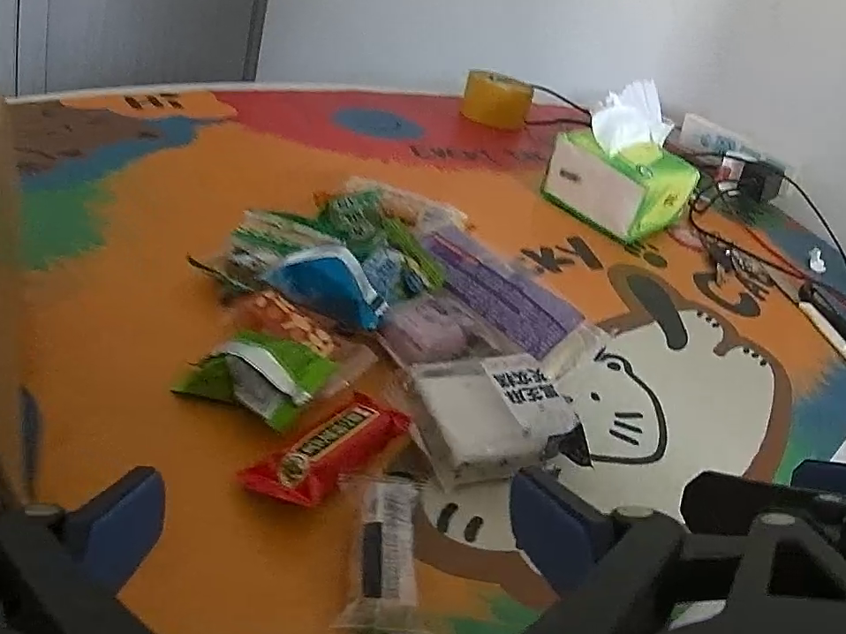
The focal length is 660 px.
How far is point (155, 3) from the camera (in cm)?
180.0
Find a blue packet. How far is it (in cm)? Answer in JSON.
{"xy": [324, 279], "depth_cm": 29.9}
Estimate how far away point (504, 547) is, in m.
0.238
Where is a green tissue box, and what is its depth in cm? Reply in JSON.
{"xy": [633, 192], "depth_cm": 47.7}
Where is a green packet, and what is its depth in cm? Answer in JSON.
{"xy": [269, 374], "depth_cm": 25.2}
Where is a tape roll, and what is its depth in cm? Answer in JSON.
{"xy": [495, 100], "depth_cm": 68.9}
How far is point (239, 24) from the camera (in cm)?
198.5
